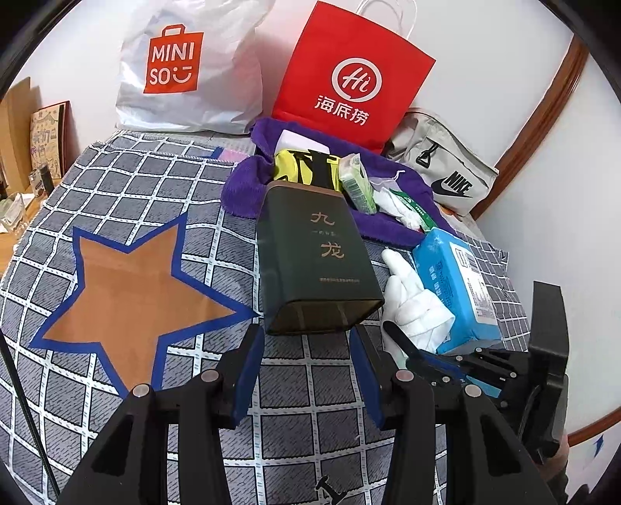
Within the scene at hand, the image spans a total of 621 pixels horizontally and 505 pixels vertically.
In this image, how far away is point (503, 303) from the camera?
14.46 inches

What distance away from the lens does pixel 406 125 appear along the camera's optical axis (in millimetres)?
411

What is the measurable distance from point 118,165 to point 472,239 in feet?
2.306

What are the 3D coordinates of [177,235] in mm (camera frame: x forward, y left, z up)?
(198, 121, 32)

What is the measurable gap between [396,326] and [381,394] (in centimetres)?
16.5

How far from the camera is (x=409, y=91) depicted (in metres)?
0.308

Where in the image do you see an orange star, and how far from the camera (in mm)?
[124, 284], 154 mm

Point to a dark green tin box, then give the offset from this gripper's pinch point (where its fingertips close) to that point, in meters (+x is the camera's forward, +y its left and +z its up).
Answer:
[316,256], offset (0.033, -0.007, 0.044)

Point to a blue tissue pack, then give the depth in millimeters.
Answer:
(456,288), 230 millimeters

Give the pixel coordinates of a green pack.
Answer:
[355, 183]

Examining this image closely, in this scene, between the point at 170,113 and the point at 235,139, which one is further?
the point at 235,139

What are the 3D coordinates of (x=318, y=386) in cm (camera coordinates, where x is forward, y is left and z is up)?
(17.3, -0.9, -9.2)

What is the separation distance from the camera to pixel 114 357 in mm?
122

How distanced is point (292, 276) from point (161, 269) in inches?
4.57

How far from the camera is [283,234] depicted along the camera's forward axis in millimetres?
167

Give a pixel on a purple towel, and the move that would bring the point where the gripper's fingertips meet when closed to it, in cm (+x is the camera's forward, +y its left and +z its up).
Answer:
[248, 187], offset (9.3, 5.7, 11.7)

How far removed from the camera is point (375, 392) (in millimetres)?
73

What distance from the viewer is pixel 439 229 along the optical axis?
282 mm

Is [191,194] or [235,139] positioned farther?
[235,139]

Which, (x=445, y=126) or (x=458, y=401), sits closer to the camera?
(x=458, y=401)

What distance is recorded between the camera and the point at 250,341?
0.104m

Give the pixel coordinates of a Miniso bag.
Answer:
(186, 66)

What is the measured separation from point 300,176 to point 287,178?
25mm
